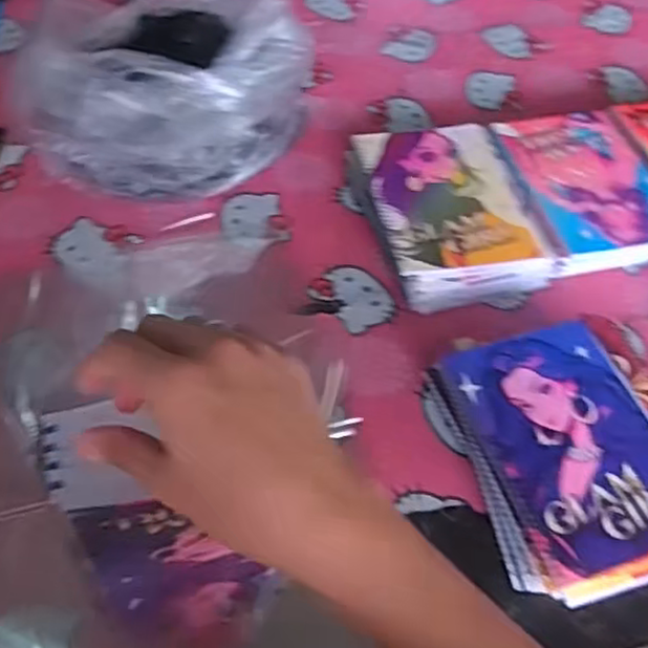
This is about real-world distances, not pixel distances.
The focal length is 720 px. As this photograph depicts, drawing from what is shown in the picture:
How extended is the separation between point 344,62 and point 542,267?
416mm

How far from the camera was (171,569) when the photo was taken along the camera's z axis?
601 millimetres

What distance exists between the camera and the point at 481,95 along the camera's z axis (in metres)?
0.964

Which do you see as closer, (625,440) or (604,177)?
(625,440)

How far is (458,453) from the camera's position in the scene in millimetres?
666

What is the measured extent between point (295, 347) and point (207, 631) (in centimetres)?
25.2

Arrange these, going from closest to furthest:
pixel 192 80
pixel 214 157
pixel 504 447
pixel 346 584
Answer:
1. pixel 346 584
2. pixel 504 447
3. pixel 192 80
4. pixel 214 157

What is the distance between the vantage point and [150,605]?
0.584 meters

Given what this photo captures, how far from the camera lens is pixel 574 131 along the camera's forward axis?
866mm

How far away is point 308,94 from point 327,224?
0.210m

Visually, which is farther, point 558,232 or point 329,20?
point 329,20

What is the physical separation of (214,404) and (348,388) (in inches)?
15.76

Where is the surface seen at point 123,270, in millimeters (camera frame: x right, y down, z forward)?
(-208, -56, 729)

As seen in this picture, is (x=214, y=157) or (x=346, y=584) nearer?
(x=346, y=584)

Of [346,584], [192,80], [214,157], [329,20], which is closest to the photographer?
[346,584]

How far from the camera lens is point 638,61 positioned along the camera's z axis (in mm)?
1056

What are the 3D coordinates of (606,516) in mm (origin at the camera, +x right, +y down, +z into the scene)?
(215, 146, 589)

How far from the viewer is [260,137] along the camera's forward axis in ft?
2.527

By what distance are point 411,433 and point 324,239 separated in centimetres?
23.5

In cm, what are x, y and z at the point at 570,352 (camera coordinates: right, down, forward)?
(22.0, 2.4, 67.1)

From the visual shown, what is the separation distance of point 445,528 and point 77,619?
301mm

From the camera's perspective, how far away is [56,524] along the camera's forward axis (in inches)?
22.73

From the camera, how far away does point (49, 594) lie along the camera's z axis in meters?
0.556
